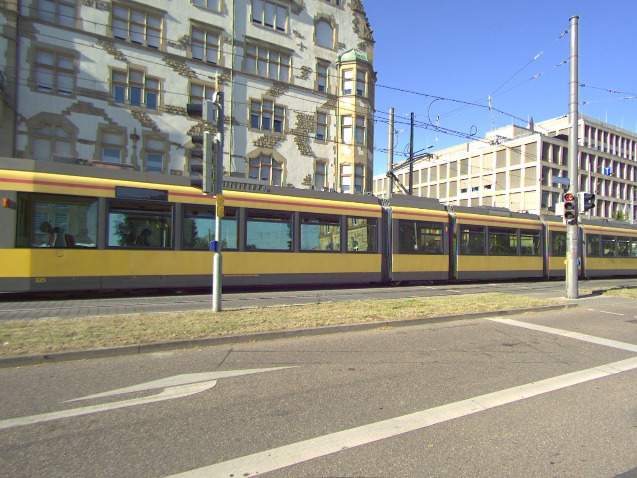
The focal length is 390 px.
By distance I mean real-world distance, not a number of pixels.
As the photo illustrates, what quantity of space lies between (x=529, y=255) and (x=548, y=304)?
33.9ft

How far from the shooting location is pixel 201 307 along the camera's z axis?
7763 millimetres

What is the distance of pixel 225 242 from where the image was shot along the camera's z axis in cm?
1429

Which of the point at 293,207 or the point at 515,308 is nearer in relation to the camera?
the point at 515,308

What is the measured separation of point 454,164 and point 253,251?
7027cm

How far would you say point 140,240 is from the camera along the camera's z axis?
425 inches

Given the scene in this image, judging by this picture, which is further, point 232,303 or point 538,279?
point 538,279

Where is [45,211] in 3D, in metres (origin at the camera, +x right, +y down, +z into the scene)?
(-7.85, -0.75, 11.91)

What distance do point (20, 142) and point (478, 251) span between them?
23.5 meters

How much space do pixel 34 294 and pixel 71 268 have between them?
144 cm

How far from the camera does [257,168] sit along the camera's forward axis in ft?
89.8

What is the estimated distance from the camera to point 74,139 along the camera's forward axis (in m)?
22.5

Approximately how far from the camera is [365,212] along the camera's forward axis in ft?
46.3

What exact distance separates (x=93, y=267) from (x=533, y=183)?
6396cm

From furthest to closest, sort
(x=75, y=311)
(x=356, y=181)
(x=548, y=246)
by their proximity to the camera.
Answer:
(x=356, y=181), (x=548, y=246), (x=75, y=311)

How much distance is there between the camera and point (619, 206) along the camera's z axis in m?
71.7

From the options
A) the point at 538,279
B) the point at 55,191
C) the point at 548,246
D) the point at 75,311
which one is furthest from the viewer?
the point at 548,246

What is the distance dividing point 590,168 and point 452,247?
68.0m

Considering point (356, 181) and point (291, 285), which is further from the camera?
point (356, 181)

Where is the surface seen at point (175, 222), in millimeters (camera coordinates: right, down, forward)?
(-4778, -516, 13539)

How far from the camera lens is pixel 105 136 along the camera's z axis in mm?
23436

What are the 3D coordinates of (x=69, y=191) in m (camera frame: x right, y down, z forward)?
(-6.05, -1.12, 10.06)

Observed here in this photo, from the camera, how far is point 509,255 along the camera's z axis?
1781 centimetres
